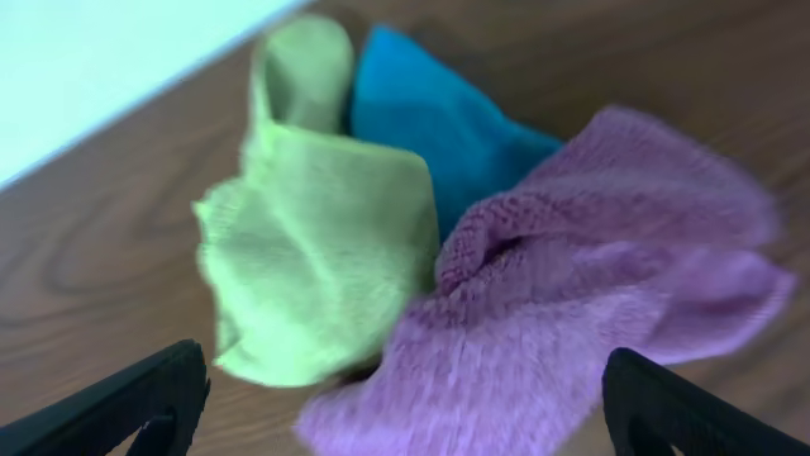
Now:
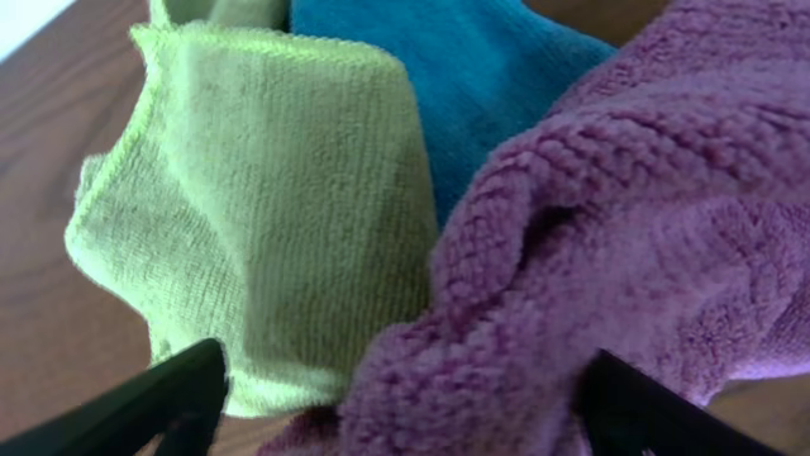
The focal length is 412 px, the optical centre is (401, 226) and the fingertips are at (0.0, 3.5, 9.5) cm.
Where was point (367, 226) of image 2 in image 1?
[400, 249]
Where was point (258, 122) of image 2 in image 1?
[343, 189]
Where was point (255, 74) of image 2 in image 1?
[342, 163]
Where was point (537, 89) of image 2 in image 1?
[509, 171]
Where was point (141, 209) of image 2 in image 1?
[255, 235]
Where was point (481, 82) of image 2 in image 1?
[473, 167]
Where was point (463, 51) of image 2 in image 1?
[463, 147]
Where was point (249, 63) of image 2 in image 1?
[341, 157]
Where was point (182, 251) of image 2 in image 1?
[282, 262]
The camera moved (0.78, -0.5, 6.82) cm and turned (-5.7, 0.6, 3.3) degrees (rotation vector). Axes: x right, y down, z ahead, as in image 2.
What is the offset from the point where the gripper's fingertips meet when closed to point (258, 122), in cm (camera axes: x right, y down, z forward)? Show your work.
Match in image 1: (343, 189)
Lens distortion: small
Corrected for the turn = (343, 189) rotated by (5.7, -0.6, -3.3) degrees = (335, 151)
Disparity in x = 335 − 258 = 77 px
Pixels from centre = 335 − 401 = -66 px
Depth = (focal length × move right − pixels from centre × move ahead) / disparity = (412 × 0.78 − (-66) × 6.82) / 77 = (321.36 − (-450.12)) / 77 = 771.48 / 77 = 10.0 cm
Right of the camera = (x − centre x) × depth / focal length = (258 − 401) × 10.0 / 412 = -3.5 cm
Down from the camera = (y − centre y) × depth / focal length = (122 − 226) × 10.0 / 412 = -2.5 cm
From the fingertips = (right, down, depth) − fingertips = (-3.5, -2.5, 10.0) − (0.0, 3.5, 9.5) = (-3.5, -6.0, 0.5) cm
Between the fingers? no
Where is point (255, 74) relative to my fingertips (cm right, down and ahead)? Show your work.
Match in image 1: (342, 163)
Lens distortion: small
Corrected for the turn = (342, 163) rotated by (5.7, -0.6, -3.3) degrees = (332, 124)
Disparity in x = 332 − 255 = 77 px
Pixels from centre = 332 − 401 = -69 px
Depth = (focal length × move right − pixels from centre × move ahead) / disparity = (412 × 0.78 − (-69) × 6.82) / 77 = (321.36 − (-470.58)) / 77 = 791.94 / 77 = 10.3 cm
Right of the camera = (x − centre x) × depth / focal length = (255 − 401) × 10.3 / 412 = -3.7 cm
Down from the camera = (y − centre y) × depth / focal length = (74 − 226) × 10.3 / 412 = -3.8 cm
From the fingertips = (right, down, depth) − fingertips = (-3.7, -3.8, 10.3) − (0.0, 3.5, 9.5) = (-3.7, -7.3, 0.8) cm
Between the fingers? no
